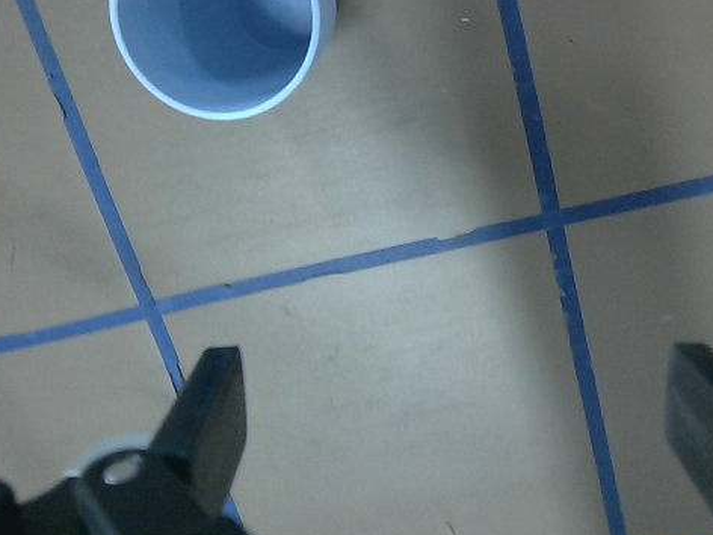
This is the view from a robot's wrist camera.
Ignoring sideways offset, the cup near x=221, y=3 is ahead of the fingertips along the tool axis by 21.0cm.
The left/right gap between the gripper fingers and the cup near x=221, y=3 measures 10.6cm to the left.
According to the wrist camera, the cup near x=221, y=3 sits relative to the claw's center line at 8.8cm up.
